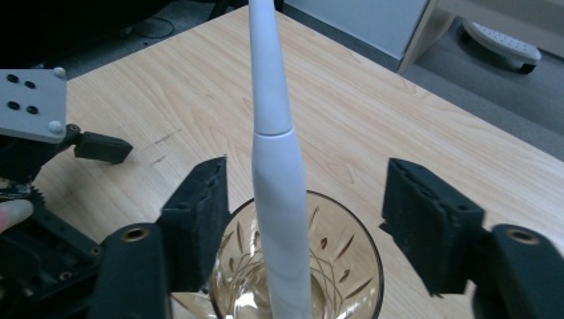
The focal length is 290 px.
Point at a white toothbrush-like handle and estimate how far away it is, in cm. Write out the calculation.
Pixel: (277, 173)
Endpoints: (252, 161), (303, 157)
Span in pixels = √((303 − 252)² + (161 − 157)²) = 51 px
True span ≈ 2.1 cm
Depth = focal length × true span ÷ span in pixels = 290 × 2.1 ÷ 51 = 11.9 cm
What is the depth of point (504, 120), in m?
1.19
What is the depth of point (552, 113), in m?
1.23
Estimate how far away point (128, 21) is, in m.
1.30
